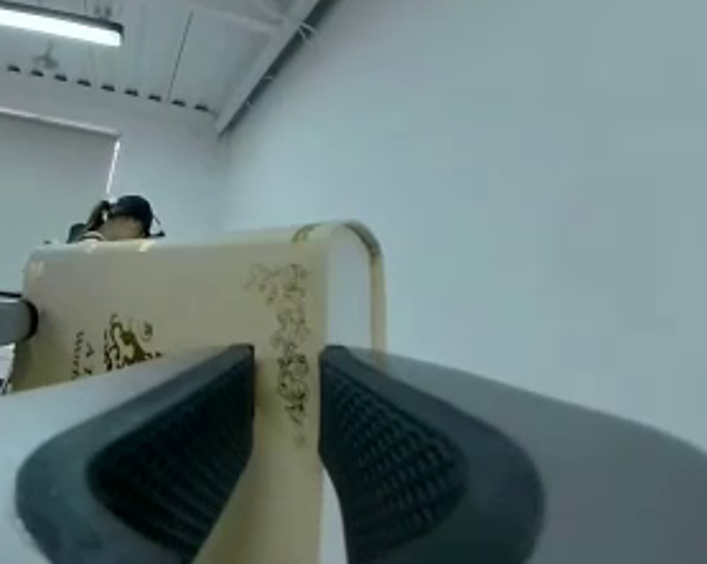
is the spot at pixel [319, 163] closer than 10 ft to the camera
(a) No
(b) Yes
b

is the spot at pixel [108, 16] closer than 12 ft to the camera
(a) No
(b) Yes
b

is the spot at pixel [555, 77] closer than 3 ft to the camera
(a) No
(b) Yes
b

